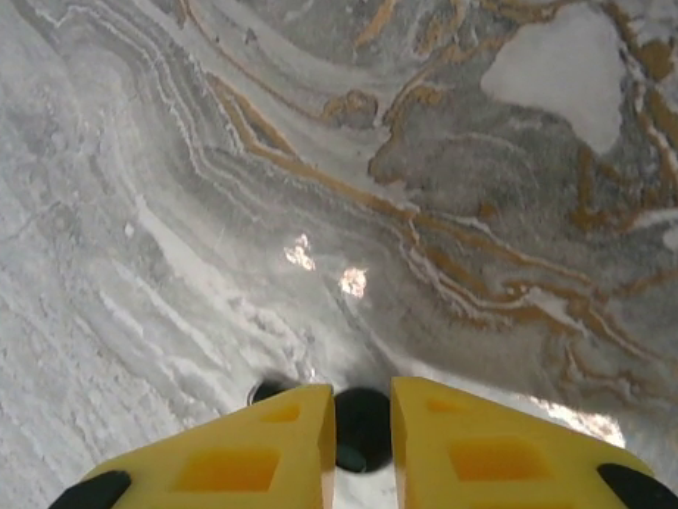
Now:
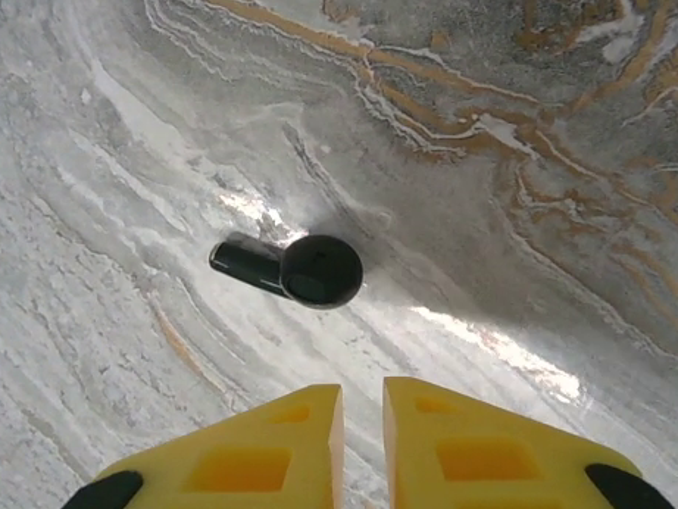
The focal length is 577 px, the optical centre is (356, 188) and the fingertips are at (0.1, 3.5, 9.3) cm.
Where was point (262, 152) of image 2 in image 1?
[302, 300]
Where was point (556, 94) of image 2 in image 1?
[611, 275]
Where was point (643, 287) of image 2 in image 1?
out of view
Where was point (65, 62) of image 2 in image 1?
[110, 196]
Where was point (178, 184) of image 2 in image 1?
[217, 321]
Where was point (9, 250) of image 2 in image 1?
[51, 364]
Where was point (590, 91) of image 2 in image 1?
[648, 276]
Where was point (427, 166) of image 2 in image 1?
[472, 332]
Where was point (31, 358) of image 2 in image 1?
[67, 466]
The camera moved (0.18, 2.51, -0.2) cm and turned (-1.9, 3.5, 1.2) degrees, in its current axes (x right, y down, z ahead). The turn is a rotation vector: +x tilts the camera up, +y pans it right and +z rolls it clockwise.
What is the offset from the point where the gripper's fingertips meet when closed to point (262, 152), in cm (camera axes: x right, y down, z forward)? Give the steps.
Same point in image 1: (302, 300)
Lens distortion: small
With the camera's turn undone = (302, 300) rotated by (1.9, -3.5, -1.2) degrees = (269, 282)
Disparity in y = 282 - 152 = 130 px
Pixels from centre = 282 - 188 = 94 px
Depth = (focal length * move down - pixels from centre * move ahead) / disparity = (577 * 2.51 - 94 * (-0.2)) / 130 = (1448.27 - (-18.8)) / 130 = 1467.07 / 130 = 11.3 cm
Right of the camera = (x - centre x) * depth / focal length = (262 - 356) * 11.3 / 577 = -1.8 cm
Down from the camera = (y - centre y) * depth / focal length = (152 - 188) * 11.3 / 577 = -0.7 cm
From the fingertips = (right, down, depth) - fingertips = (-1.8, -0.7, 11.3) - (0.1, 3.5, 9.3) = (-1.9, -4.2, 2.0) cm
Between the fingers? no
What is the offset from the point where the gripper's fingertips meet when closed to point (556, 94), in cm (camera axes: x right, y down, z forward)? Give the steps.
Same point in image 1: (611, 275)
Lens distortion: small
With the camera's turn undone = (611, 275) rotated by (1.9, -3.5, -1.2) degrees = (570, 249)
Disparity in y = 249 - 94 = 155 px
Pixels from centre = 249 - 188 = 61 px
Depth = (focal length * move down - pixels from centre * move ahead) / disparity = (577 * 2.51 - 61 * (-0.2)) / 155 = (1448.27 - (-12.2)) / 155 = 1460.47 / 155 = 9.4 cm
Right of the camera = (x - centre x) * depth / focal length = (556 - 356) * 9.4 / 577 = 3.3 cm
Down from the camera = (y - centre y) * depth / focal length = (94 - 188) * 9.4 / 577 = -1.5 cm
From the fingertips = (right, down, depth) - fingertips = (3.3, -1.5, 9.4) - (0.1, 3.5, 9.3) = (3.2, -5.0, 0.1) cm
Between the fingers? no
